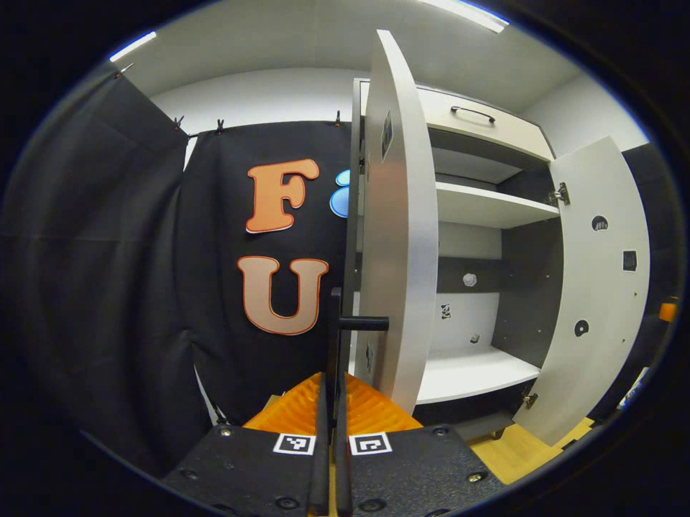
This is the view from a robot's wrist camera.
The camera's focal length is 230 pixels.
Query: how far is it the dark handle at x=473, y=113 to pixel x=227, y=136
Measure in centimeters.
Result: 75.4
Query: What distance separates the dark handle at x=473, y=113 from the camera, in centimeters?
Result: 19.3
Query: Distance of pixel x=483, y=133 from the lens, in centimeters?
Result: 18.8
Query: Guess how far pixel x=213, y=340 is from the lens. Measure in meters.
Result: 0.609
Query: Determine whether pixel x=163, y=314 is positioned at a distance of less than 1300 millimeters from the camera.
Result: Yes
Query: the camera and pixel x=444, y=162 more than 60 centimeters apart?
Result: No
